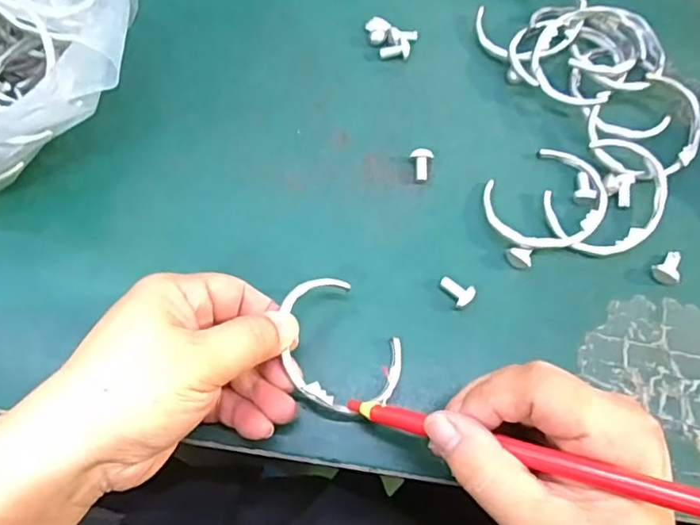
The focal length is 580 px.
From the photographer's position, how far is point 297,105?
343 millimetres

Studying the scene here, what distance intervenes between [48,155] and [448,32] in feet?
0.820

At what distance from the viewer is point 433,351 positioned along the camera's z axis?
0.957 ft

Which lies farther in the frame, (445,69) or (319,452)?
(445,69)

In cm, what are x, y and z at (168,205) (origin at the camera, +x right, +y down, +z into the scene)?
(-10.1, -3.1, 31.7)

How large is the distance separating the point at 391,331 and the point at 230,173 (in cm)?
12.7

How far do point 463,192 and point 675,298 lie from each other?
0.121m

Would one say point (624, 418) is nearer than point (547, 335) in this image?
Yes

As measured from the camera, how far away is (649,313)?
11.98 inches

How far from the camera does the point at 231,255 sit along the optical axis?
0.304 m

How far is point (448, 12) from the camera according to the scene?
0.370 metres

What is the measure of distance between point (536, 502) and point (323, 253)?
0.513 feet

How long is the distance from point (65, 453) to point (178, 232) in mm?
139

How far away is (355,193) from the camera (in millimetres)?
323

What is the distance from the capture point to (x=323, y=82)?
1.148 ft

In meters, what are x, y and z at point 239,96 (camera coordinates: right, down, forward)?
(-0.067, -0.100, 0.346)

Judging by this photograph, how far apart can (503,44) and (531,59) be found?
22 millimetres

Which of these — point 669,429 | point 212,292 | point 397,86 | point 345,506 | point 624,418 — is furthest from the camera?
point 397,86

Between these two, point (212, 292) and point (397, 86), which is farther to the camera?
point (397, 86)

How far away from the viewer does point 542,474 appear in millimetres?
223

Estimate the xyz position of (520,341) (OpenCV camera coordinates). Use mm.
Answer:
(85, 40, 295)

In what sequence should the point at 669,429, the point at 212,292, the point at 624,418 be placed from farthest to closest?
1. the point at 669,429
2. the point at 212,292
3. the point at 624,418

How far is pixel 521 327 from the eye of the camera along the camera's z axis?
29.8 centimetres
